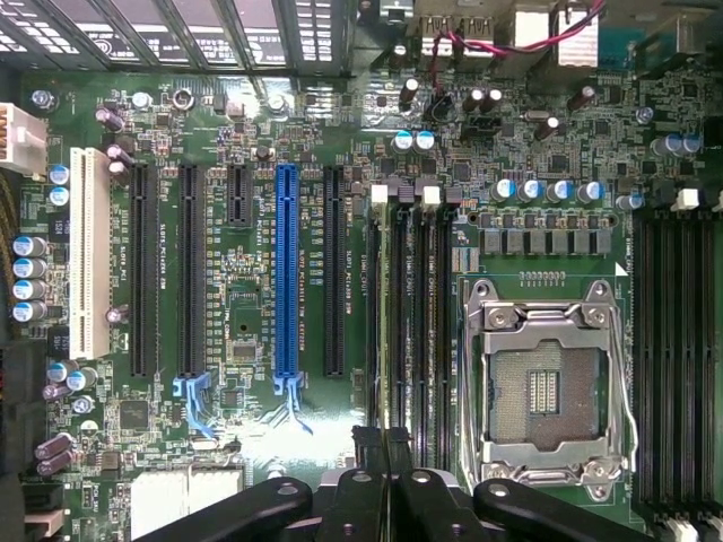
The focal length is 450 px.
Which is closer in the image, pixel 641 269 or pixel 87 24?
pixel 87 24

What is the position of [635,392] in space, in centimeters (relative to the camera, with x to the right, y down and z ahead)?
(12.9, 5.4, 20.6)

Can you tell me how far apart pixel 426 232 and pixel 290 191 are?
0.062 metres

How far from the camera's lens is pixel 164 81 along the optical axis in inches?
7.68

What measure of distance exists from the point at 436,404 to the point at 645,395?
0.326 ft

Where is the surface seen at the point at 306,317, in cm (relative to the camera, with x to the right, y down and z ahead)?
(-2.4, 1.9, 19.8)

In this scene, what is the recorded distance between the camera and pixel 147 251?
0.631 feet

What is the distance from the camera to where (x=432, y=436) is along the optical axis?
0.200m

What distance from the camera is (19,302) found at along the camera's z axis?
18.5 centimetres

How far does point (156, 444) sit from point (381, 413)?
0.100 metres

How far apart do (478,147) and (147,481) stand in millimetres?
207

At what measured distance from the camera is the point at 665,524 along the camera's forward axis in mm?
197

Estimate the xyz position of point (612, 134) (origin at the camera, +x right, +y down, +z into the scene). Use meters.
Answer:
(0.119, -0.067, 0.208)

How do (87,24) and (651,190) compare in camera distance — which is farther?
(651,190)

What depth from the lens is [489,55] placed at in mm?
189

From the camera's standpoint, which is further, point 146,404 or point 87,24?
point 146,404

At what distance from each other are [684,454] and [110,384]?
0.867ft

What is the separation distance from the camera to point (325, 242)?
0.649 ft

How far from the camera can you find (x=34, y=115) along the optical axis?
0.191 meters

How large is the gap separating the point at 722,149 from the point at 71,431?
0.327 metres

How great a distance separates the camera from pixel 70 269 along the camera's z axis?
0.588ft
